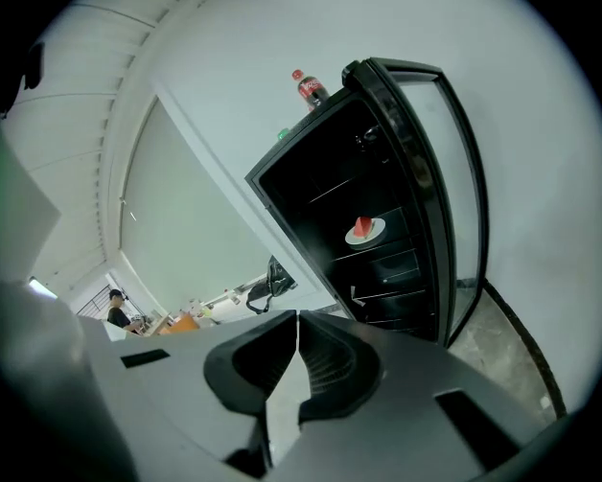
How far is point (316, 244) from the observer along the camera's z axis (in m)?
0.554

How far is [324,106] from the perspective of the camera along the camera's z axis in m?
0.267

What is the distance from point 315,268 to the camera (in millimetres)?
541

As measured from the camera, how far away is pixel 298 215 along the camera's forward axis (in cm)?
51.2

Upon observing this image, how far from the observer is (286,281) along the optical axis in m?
1.156

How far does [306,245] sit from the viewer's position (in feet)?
1.687

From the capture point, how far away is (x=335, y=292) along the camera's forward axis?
604 millimetres

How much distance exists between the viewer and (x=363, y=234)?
518mm
